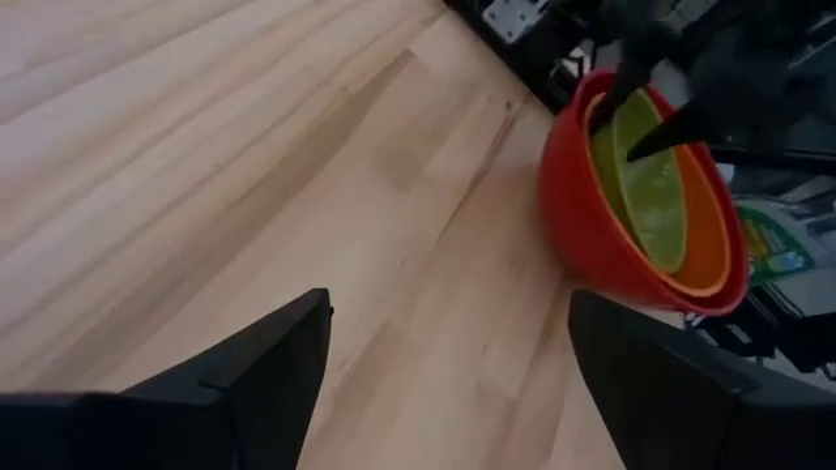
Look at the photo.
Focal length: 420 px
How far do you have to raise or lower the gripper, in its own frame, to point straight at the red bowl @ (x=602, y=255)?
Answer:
Go 8.1 centimeters down.
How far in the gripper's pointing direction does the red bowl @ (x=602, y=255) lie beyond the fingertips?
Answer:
Estimated 23.9 centimeters.
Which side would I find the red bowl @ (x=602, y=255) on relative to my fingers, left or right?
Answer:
From what I can see, right.
